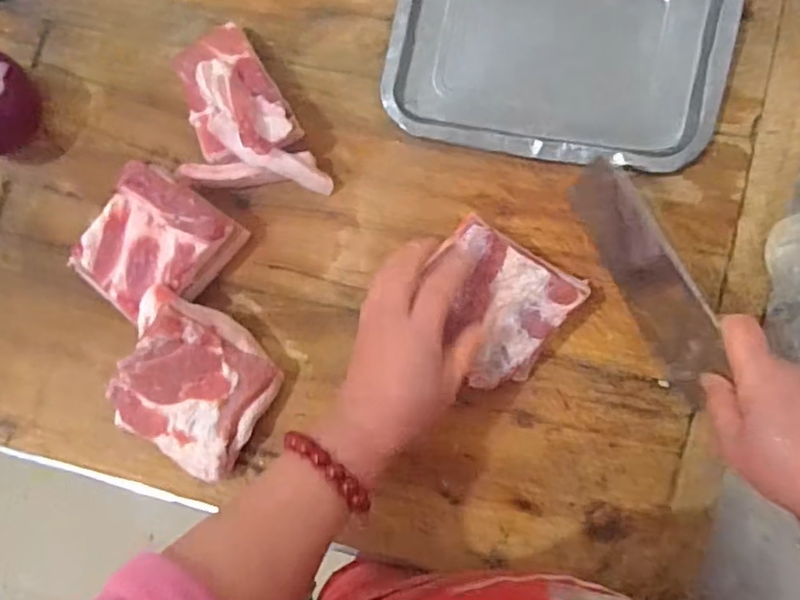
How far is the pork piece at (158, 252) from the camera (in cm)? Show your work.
Opposite edges: (194, 190), (108, 302)
Actual size ≈ 12.1 cm
Size in the image = √((194 - 108)² + (302 - 190)²) = 141 px
Focal length ≈ 610 px
Depth = focal length · actual size / size in the image = 610 · 12.1 / 141 = 52.3 cm
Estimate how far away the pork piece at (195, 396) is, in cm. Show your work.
Opposite edges: (139, 308), (278, 391)
Actual size ≈ 13.2 cm
Size in the image = √((278 - 139)² + (391 - 308)²) = 162 px
Depth = focal length · actual size / size in the image = 610 · 13.2 / 162 = 49.7 cm
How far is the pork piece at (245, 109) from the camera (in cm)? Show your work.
Opposite edges: (223, 24), (325, 195)
Actual size ≈ 16.7 cm
Size in the image = √((325 - 223)² + (195 - 24)²) = 199 px
Depth = focal length · actual size / size in the image = 610 · 16.7 / 199 = 51.2 cm
